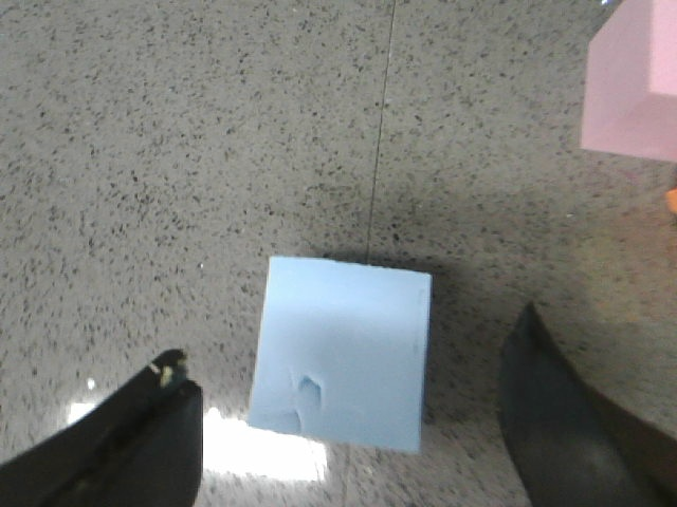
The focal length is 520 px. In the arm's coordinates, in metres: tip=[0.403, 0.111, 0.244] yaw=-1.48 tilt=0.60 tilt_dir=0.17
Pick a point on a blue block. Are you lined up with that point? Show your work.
Blue block: at (340, 374)
Spot straight below the gripper: (357, 378)
Gap right in the picture ≈ -0.006 m
Gap up in the picture ≈ 0.002 m
Picture right, in the arm's axes = (cos(yaw), sin(yaw)) = (cos(-1.48), sin(-1.48)) = (0.091, -0.996)
Picture up, in the arm's axes = (-sin(yaw), cos(yaw)) = (0.996, 0.091)
Move = gap right * picture right + gap up * picture up = -0.006 * (0.091, -0.996) + 0.002 * (0.996, 0.091) = (0.001, 0.006) m
Target = tip + move = (0.403, 0.111) + (0.001, 0.006) = (0.404, 0.117) m
Distance to move = sqrt(0.001^2 + 0.006^2) = 0.006 m
Lined up (within 0.02 m)? 0.006 < 0.02, so yes
